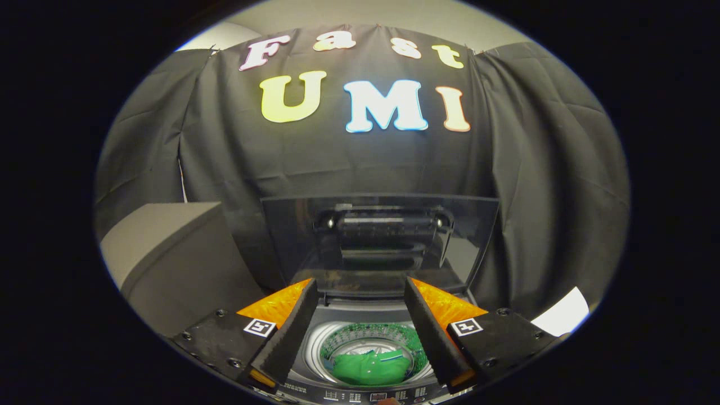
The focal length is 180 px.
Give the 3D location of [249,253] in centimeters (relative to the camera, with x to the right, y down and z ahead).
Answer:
(-62.5, 27.1, 83.6)

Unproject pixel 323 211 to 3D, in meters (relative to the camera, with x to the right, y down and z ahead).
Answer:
(-0.055, 0.002, 0.242)

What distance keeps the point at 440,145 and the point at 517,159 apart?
405 millimetres

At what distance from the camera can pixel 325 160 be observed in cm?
73.6

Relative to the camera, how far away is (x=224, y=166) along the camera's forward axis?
666 millimetres

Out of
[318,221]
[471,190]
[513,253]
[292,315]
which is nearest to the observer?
[292,315]

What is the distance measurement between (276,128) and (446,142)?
2.556ft

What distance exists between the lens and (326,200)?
237 mm

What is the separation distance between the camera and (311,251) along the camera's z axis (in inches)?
10.58

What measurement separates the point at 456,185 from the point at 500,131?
1.417 feet

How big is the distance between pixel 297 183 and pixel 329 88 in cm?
53.2

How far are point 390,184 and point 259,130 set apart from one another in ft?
2.175

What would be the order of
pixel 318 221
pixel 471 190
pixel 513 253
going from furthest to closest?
pixel 471 190 → pixel 513 253 → pixel 318 221

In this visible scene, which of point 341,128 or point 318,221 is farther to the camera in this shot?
point 341,128

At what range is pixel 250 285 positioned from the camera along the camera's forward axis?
29.1cm

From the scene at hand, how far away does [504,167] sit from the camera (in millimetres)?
669

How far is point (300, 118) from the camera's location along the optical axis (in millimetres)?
677

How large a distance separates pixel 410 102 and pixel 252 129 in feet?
2.395

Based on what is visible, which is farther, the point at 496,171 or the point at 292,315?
the point at 496,171

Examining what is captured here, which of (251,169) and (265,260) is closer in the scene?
(251,169)

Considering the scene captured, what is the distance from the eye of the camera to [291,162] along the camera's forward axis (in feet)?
2.375

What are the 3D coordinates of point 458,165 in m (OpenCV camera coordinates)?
(0.464, -0.256, 0.798)

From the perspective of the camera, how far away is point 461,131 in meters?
0.745
